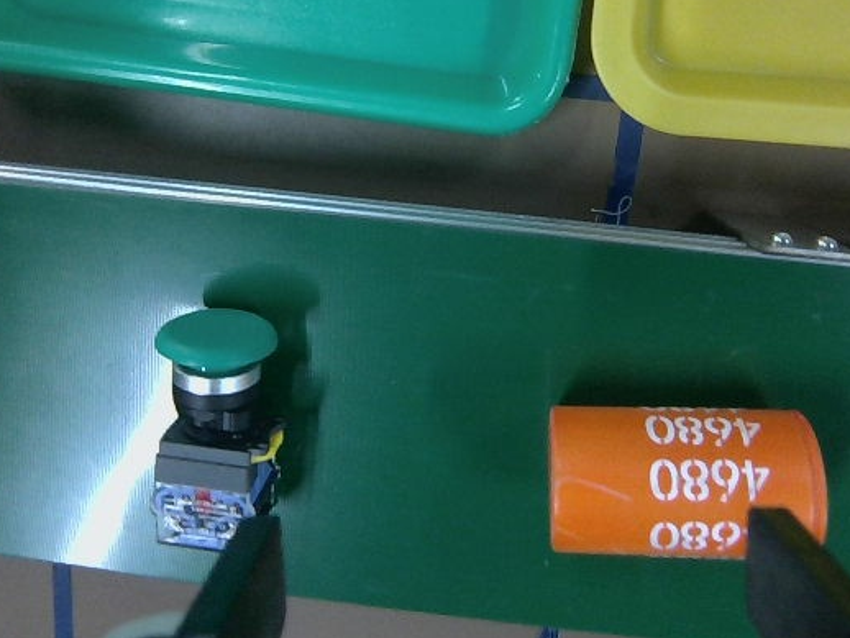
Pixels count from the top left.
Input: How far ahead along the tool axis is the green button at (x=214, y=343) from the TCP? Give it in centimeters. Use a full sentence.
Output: The remaining forward travel before the fingers are even with the green button at (x=214, y=343) is 8.6cm.
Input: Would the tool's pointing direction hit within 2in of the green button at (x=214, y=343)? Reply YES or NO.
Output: NO.
